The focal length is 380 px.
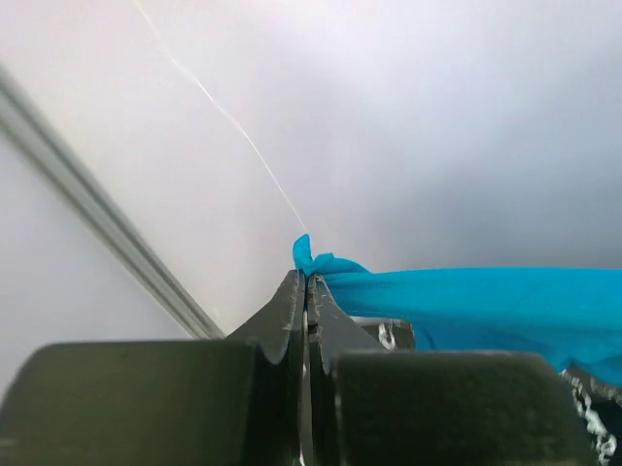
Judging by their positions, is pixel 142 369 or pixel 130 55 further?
pixel 130 55

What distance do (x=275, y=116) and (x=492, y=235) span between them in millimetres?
320

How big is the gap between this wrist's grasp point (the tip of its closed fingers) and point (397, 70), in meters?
0.255

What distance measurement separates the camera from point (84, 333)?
16.16 inches

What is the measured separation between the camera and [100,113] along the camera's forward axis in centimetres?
36.2

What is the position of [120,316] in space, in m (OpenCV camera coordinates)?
(-0.239, 0.099, 0.470)

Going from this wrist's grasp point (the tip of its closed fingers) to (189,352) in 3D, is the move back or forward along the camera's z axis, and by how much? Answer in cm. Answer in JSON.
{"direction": "back", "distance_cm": 11.6}

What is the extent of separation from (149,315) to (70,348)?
540 mm

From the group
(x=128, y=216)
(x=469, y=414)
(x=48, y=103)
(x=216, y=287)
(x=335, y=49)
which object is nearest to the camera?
(x=469, y=414)

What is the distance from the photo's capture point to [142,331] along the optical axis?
19.88 inches

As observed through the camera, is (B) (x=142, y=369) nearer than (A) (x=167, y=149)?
Yes

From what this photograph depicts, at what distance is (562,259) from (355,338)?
562 mm

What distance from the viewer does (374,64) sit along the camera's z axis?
12.81 inches

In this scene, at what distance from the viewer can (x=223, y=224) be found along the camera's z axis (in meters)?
0.480

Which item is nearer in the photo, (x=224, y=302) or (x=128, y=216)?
(x=128, y=216)

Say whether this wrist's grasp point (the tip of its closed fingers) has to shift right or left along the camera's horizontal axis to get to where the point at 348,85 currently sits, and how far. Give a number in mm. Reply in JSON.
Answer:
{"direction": "right", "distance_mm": 34}

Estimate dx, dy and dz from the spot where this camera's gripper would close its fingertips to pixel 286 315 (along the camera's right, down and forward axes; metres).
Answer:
(-0.005, 0.001, -0.049)

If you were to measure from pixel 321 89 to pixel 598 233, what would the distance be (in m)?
0.413

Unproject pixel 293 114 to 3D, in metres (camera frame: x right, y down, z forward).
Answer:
(-0.018, -0.117, 0.362)

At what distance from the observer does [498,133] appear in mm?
375

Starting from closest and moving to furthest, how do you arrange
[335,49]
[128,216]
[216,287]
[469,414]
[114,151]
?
[469,414] < [335,49] < [114,151] < [128,216] < [216,287]

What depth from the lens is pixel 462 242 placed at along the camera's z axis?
502 millimetres

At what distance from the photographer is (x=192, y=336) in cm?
62.9

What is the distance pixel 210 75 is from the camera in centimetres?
33.3

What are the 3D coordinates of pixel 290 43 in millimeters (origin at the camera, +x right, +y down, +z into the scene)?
(-19, -161, 313)

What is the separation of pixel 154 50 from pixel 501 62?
11.70 inches

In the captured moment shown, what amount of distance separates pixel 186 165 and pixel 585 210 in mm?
473
